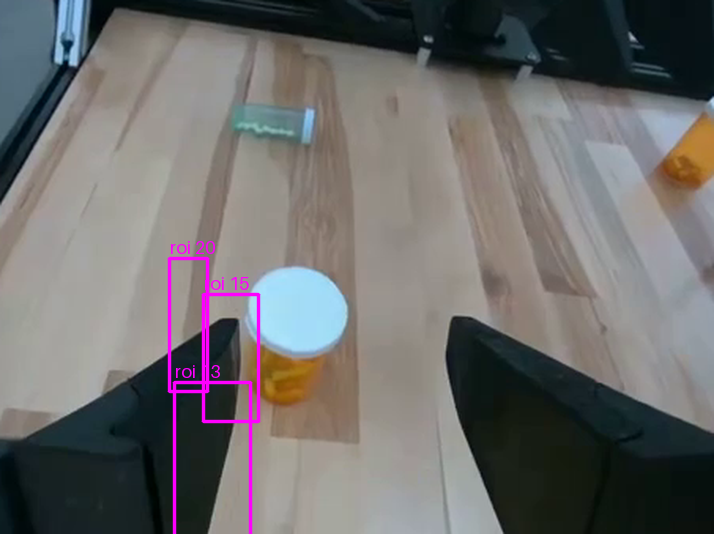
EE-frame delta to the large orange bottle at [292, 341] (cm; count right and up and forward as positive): (-1.4, -5.7, +9.6)
